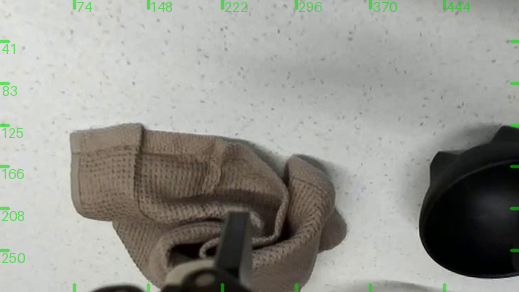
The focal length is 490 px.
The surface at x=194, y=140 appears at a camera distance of 39.5 centimeters.
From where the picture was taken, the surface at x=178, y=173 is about 39.0 centimeters away.
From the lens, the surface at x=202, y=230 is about 36.8 centimeters away.
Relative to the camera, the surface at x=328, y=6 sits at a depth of 32.5 centimeters.
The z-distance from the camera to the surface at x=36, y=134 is 41.0 centimeters.
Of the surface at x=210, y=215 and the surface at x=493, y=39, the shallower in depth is the surface at x=493, y=39.
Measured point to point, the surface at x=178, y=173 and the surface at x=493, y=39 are 24.8 centimeters apart.
